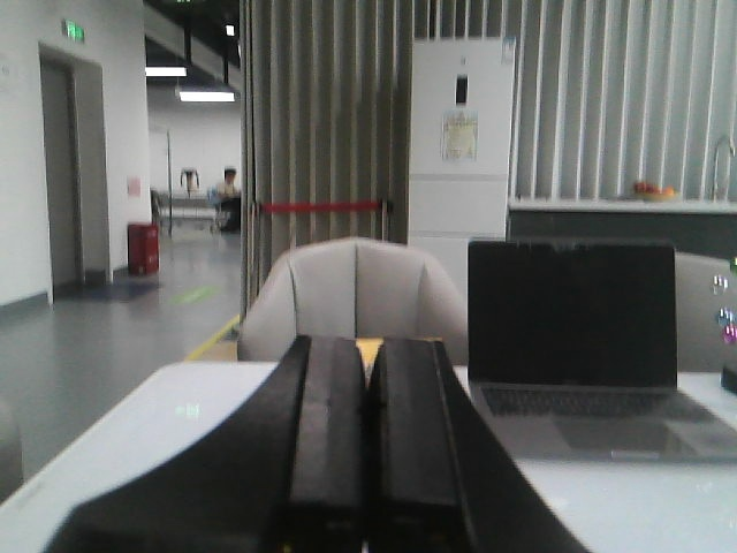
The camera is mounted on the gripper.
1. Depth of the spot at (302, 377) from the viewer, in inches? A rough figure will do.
4
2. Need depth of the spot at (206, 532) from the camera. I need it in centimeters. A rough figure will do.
7
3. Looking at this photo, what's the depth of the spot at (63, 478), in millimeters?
565
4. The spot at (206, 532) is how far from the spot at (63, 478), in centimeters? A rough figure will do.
61
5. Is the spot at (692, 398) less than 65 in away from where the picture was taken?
Yes
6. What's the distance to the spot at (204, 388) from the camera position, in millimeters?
806
